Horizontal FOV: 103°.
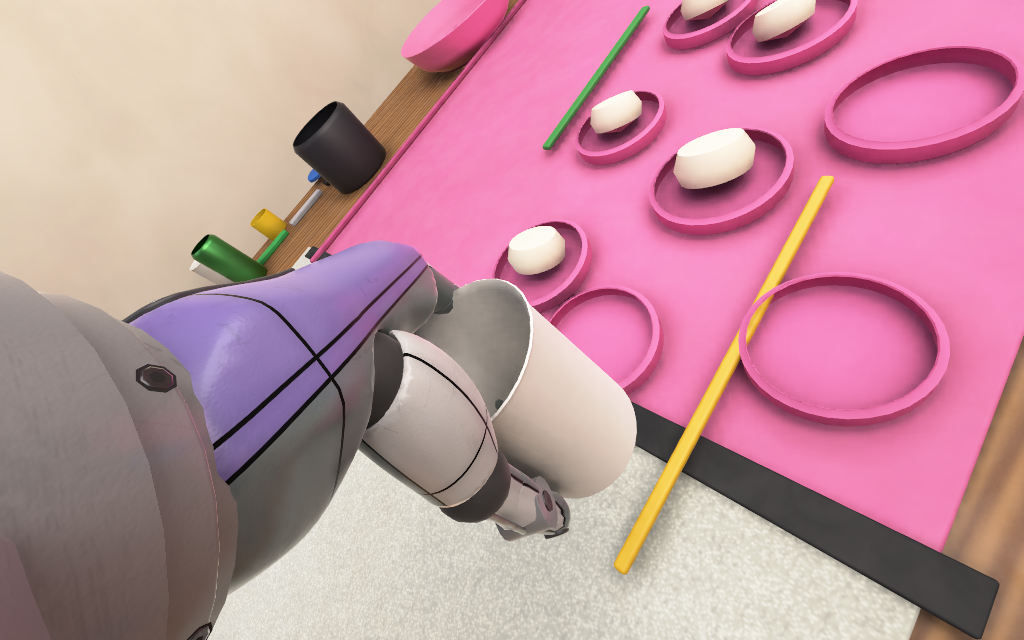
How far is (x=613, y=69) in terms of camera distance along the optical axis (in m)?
0.626

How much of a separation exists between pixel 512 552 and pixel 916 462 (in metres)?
0.273

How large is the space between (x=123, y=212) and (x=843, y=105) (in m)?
1.448

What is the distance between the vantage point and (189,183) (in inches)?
43.22

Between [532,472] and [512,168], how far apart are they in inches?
22.35

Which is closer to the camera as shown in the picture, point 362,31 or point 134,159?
point 134,159

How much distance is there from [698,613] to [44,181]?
1452 millimetres

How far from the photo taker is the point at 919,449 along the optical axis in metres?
0.237

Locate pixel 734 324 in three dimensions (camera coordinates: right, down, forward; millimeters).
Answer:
(181, 4, 330)

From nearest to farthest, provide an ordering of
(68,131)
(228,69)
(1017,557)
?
(1017,557)
(68,131)
(228,69)

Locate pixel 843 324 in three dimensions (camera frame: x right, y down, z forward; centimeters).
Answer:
(23.3, 0.3, 28.6)

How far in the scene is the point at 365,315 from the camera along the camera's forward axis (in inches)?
3.39

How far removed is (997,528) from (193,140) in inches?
59.70

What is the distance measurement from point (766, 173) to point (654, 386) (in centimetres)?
23.2

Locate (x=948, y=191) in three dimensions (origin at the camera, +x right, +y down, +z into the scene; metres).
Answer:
(0.320, -0.094, 0.298)

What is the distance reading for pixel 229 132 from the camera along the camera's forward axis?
112.3 centimetres

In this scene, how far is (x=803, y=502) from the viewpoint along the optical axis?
0.249 metres

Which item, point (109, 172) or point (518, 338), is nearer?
point (518, 338)

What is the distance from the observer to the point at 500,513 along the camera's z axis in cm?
12.2

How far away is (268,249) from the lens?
40.98 inches

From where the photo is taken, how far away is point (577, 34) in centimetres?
75.4

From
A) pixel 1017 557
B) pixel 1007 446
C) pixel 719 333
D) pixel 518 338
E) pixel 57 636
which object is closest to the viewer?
pixel 57 636

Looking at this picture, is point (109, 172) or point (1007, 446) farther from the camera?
point (109, 172)
